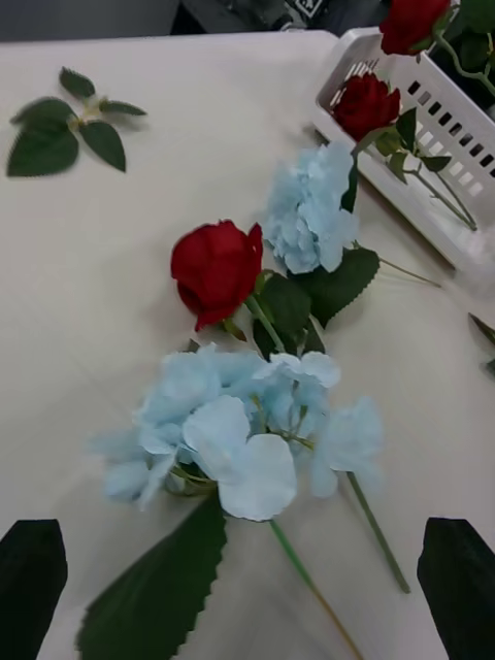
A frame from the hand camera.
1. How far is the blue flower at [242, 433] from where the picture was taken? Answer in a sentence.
In camera coordinates, the blue flower at [242, 433] has a depth of 0.201m.
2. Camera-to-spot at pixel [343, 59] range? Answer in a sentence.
By my estimate, the spot at pixel [343, 59] is 0.519m from the camera.
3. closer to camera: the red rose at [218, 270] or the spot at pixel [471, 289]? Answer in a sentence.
Between the red rose at [218, 270] and the spot at pixel [471, 289], the lens is nearest to the red rose at [218, 270].
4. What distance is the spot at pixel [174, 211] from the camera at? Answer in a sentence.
From the viewpoint of this photo, the spot at pixel [174, 211] is 0.374m away.
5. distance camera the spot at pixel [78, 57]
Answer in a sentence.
Seen from the camera, the spot at pixel [78, 57] lies at a depth of 0.415m.
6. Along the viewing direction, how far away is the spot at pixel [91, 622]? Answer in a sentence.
From the lens, the spot at pixel [91, 622] is about 0.197m away.
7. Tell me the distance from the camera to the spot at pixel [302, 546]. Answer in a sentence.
The z-distance from the camera to the spot at pixel [302, 546] is 0.279m.
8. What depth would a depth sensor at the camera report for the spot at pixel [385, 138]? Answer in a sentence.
The range from the camera to the spot at pixel [385, 138] is 0.587m.
